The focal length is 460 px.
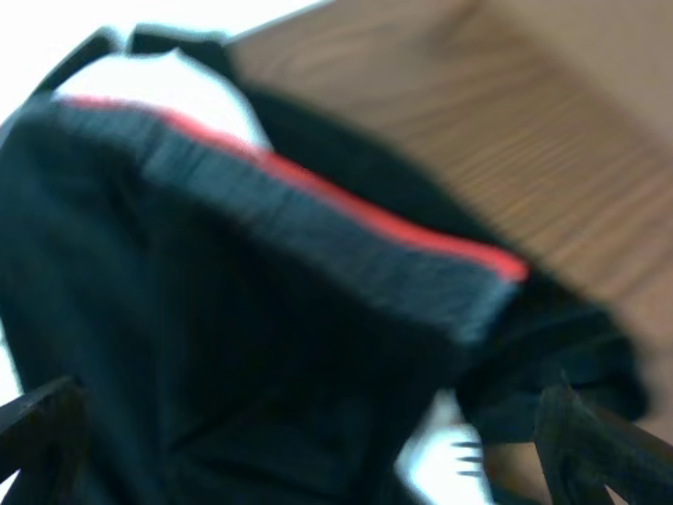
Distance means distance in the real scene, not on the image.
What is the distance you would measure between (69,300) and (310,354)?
12.0 cm

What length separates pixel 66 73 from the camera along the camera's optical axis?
27.7cm

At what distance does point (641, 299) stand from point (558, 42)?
0.20 m

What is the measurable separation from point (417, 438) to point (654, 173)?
9.30 inches

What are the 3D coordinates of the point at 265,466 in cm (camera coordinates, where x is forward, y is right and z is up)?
(17.7, -2.8, -8.4)

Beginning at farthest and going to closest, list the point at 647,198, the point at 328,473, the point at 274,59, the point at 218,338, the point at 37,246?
1. the point at 274,59
2. the point at 647,198
3. the point at 37,246
4. the point at 218,338
5. the point at 328,473

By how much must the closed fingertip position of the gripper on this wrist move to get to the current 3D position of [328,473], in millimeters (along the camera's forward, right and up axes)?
(81, 2, -51)

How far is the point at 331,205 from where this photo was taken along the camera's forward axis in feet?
0.78

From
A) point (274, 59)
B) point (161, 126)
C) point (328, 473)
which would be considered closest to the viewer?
point (328, 473)

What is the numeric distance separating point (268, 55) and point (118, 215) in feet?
0.58

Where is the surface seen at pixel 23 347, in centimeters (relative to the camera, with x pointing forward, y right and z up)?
(20.7, -14.9, -4.5)

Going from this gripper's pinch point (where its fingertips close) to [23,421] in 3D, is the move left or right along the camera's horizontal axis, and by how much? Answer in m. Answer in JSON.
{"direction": "left", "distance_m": 0.043}

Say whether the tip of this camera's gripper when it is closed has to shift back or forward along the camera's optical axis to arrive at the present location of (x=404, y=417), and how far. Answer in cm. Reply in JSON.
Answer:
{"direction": "forward", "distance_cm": 8.1}

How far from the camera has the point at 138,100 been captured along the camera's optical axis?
10.39 inches

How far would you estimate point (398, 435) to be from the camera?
173mm

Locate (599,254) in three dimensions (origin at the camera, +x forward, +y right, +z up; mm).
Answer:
(262, 147, -1)

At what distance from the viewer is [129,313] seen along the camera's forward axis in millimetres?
206

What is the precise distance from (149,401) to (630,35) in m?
0.38

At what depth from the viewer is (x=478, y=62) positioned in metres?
0.33

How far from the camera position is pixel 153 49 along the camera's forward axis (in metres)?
0.29

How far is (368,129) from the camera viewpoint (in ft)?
0.99

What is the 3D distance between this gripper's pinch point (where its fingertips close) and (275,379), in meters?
0.10

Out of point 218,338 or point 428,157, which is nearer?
point 218,338

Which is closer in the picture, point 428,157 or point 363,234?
point 363,234

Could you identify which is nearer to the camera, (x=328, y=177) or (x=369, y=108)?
(x=328, y=177)

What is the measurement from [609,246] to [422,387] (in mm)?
158

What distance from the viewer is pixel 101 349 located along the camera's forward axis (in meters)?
0.20
